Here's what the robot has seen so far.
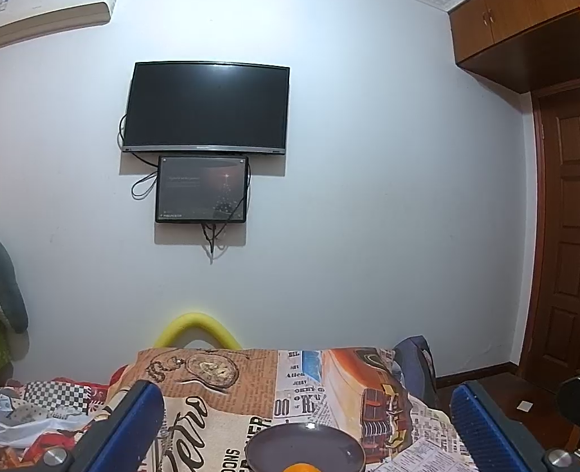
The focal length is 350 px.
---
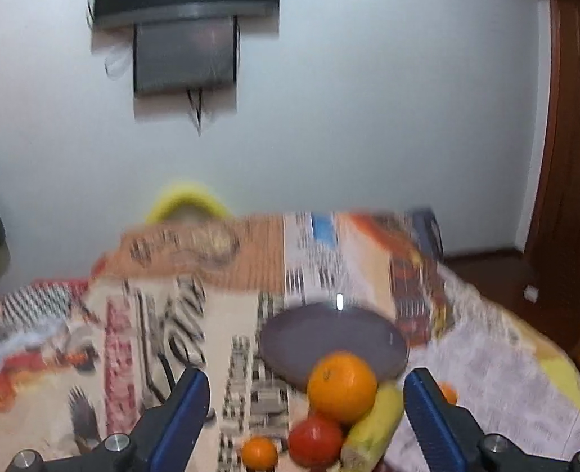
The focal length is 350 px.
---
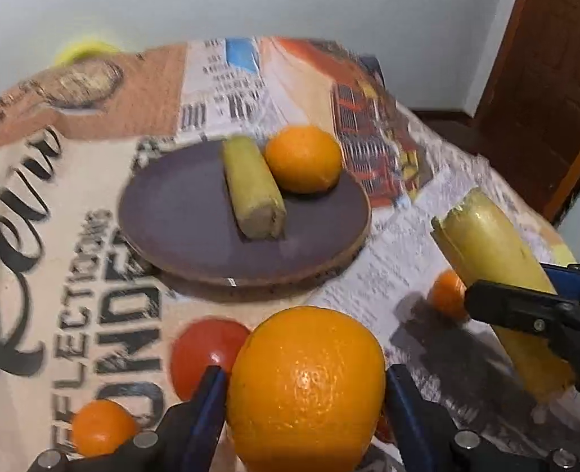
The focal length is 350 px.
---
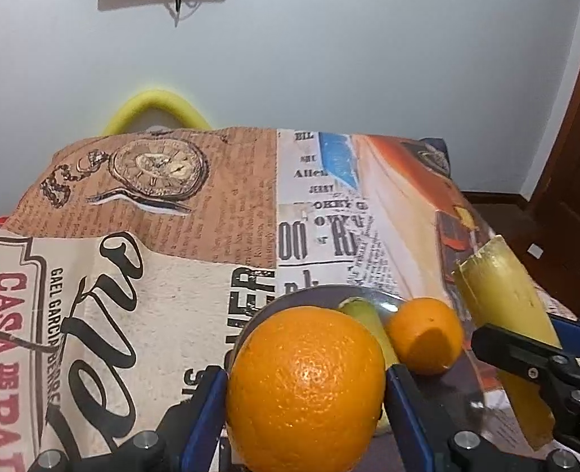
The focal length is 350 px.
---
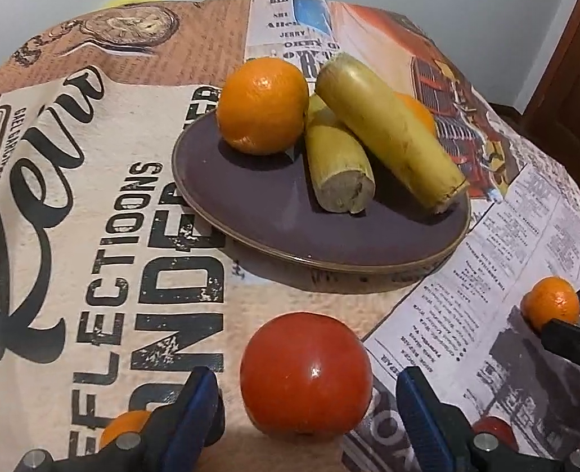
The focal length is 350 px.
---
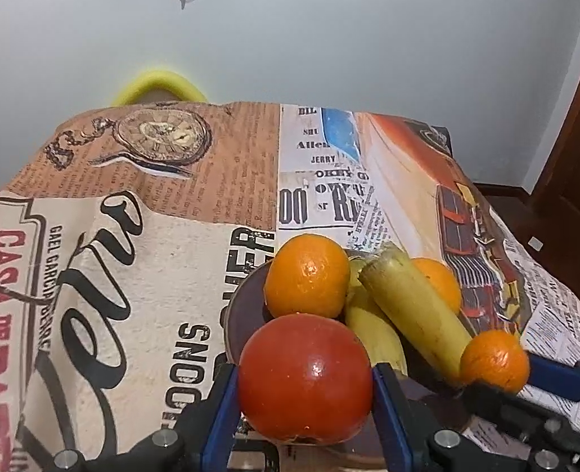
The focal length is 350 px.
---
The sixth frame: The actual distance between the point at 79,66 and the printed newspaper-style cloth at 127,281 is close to 4 feet.
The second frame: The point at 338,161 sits 5 feet from the camera.
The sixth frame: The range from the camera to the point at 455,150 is 5 feet.
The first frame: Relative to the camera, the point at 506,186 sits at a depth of 6 feet.
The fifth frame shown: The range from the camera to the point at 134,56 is 1 foot.
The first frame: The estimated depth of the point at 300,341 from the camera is 5 feet.
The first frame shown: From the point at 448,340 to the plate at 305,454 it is 5 feet.
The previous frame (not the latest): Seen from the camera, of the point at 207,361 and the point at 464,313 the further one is the point at 464,313.
